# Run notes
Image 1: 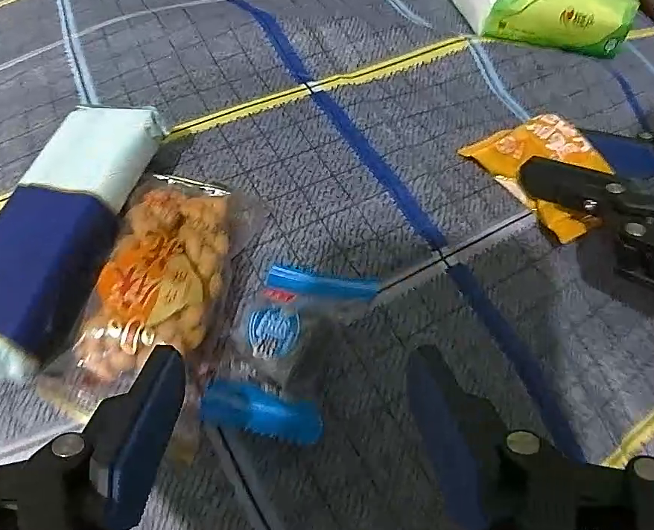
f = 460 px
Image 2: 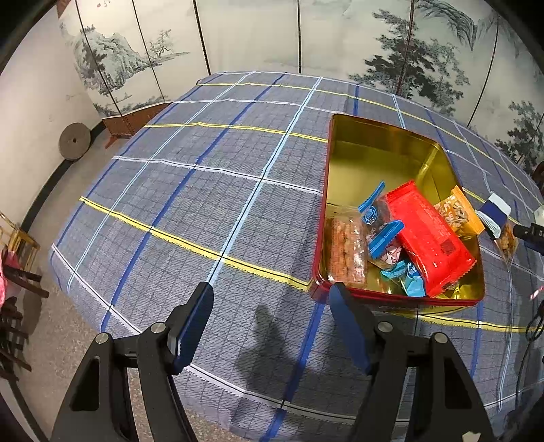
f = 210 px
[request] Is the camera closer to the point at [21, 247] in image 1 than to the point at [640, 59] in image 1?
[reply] Yep
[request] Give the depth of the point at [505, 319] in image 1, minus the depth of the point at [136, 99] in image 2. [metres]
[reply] -0.956 m
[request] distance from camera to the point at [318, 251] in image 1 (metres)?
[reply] 0.173 m
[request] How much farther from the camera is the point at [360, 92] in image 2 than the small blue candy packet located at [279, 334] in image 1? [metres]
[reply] 0.265 m
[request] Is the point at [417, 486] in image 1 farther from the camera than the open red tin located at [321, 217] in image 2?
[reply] Nope
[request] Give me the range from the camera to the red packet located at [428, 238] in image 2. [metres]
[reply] 0.144 m
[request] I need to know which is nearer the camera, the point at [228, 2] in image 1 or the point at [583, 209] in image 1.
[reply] The point at [583, 209] in image 1
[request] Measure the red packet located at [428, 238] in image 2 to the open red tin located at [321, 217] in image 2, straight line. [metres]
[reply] 0.099 m
